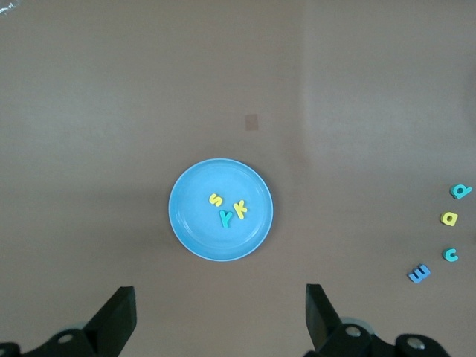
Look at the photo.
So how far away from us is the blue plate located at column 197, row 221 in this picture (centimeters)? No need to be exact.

57

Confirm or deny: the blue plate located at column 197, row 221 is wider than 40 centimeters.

no

